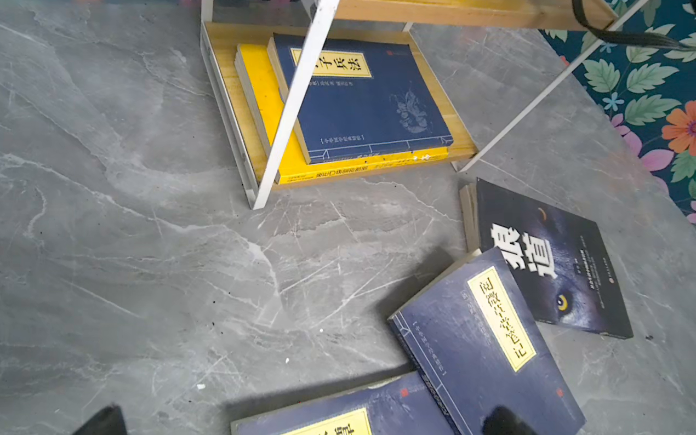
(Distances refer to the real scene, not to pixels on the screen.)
How far is the point at x=80, y=85 away from the point at x=505, y=17? Roughly is fine. Reply in plain English.
Looks like 14 inches.
How far is the point at x=92, y=38 away from the point at x=442, y=308? Roughly is fine. Reply in plain English.
Looks like 17 inches.
How far is the point at x=648, y=175 away from the point at x=609, y=346? Roughly is fine. Reply in plain English.
Looks like 15 inches.
